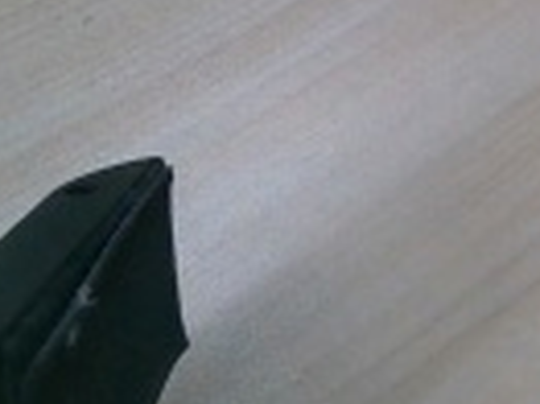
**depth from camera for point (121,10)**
about 154 millimetres

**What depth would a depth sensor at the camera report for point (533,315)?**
about 143 millimetres

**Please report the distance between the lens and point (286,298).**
about 139 millimetres

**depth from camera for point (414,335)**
about 139 millimetres

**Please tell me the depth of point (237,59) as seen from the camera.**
about 154 millimetres

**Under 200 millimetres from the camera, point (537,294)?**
yep

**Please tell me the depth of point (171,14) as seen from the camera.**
about 156 millimetres

